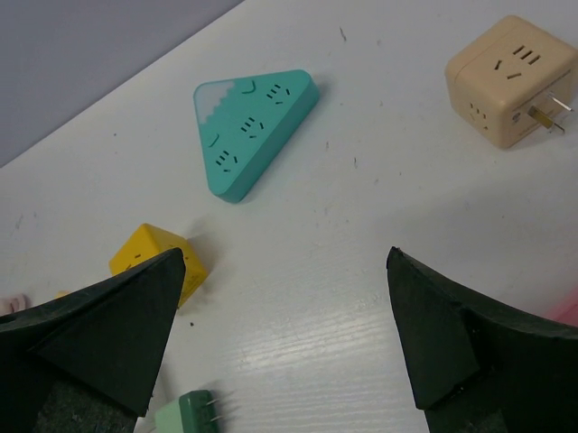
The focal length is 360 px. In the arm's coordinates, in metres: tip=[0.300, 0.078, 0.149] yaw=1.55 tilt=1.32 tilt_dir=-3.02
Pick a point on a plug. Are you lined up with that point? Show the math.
Plug: at (512, 80)
Spot straight below the gripper: (386, 305)
Error right in the picture ≈ 0.109 m
Error up in the picture ≈ 0.121 m
Picture right, in the arm's axes = (cos(yaw), sin(yaw)) = (cos(1.55), sin(1.55)) = (0.021, 1.000)
Picture up, in the arm's axes = (-sin(yaw), cos(yaw)) = (-1.000, 0.021)
Move = error right * picture right + error up * picture up = 0.109 * (0.021, 1.000) + 0.121 * (-1.000, 0.021) = (-0.119, 0.112) m
New position = tip + move = (0.300, 0.078) + (-0.119, 0.112) = (0.181, 0.190) m
Distance to move = sqrt((-0.119)^2 + 0.112^2) = 0.163 m
Lined up (within 0.02 m)? 0.163 >= 0.02, so no
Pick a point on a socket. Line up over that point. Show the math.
Socket: at (249, 115)
Spot straight below the gripper: (386, 305)
Error right in the picture ≈ -0.107 m
Error up in the picture ≈ 0.189 m
Picture right, in the arm's axes = (cos(yaw), sin(yaw)) = (cos(1.55), sin(1.55)) = (0.021, 1.000)
Picture up, in the arm's axes = (-sin(yaw), cos(yaw)) = (-1.000, 0.021)
Move = error right * picture right + error up * picture up = -0.107 * (0.021, 1.000) + 0.189 * (-1.000, 0.021) = (-0.191, -0.103) m
New position = tip + move = (0.300, 0.078) + (-0.191, -0.103) = (0.109, -0.025) m
Distance to move = sqrt((-0.191)^2 + (-0.103)^2) = 0.217 m
Lined up to begin with (within 0.02 m)? 0.217 >= 0.02, so no
